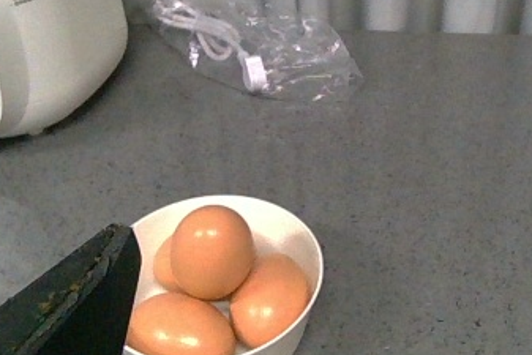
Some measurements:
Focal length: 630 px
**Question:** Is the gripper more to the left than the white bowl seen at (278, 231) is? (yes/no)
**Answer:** No

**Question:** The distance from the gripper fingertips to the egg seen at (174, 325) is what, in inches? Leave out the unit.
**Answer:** 9.5

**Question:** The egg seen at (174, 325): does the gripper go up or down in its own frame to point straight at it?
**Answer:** down

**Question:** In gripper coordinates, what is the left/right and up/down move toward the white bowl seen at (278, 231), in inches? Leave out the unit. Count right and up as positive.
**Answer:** -1.6, -7.3

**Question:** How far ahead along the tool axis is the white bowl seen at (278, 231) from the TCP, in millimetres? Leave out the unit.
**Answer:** 211

